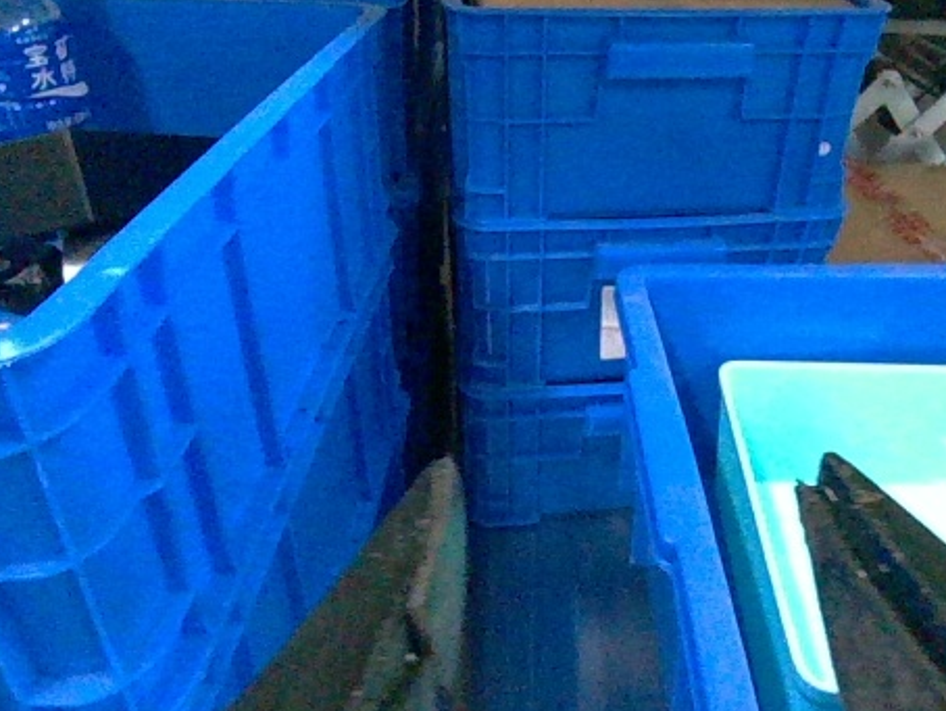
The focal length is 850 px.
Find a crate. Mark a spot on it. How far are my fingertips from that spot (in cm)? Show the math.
Where the fingertips would meet: at (631, 493), depth ≈ 10.0 cm
Crate: at (588, 113), depth ≈ 61.5 cm
Ahead = object depth − fingertip depth = 61.5 − 10.0 = 51.5 cm
Right of the fingertips ≈ 1.4 cm
Down from the fingertips ≈ -16.0 cm
Straight-line distance = √(ahead² + right² + down²) = √(51.5² + 1.4² + (-16.0)²) = 53.9 cm
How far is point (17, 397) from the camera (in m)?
0.209
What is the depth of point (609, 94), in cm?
60.9
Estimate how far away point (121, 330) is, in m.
0.246
